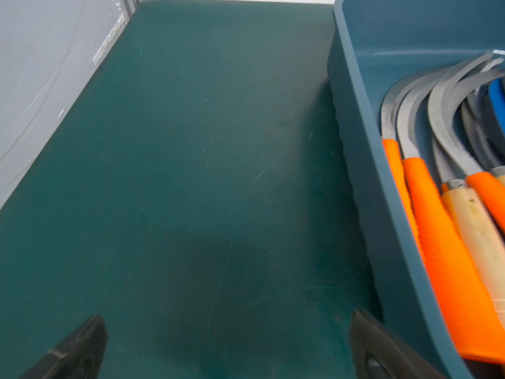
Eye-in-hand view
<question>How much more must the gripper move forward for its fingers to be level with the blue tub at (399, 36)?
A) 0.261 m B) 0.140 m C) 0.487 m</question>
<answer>A)</answer>
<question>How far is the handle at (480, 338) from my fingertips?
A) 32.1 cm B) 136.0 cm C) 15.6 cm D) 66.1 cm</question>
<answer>C)</answer>
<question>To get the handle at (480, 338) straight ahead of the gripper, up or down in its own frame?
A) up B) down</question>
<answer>B)</answer>
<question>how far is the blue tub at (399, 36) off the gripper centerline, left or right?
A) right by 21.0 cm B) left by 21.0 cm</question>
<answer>A)</answer>
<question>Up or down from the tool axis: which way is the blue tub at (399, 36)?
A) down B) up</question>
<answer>B)</answer>
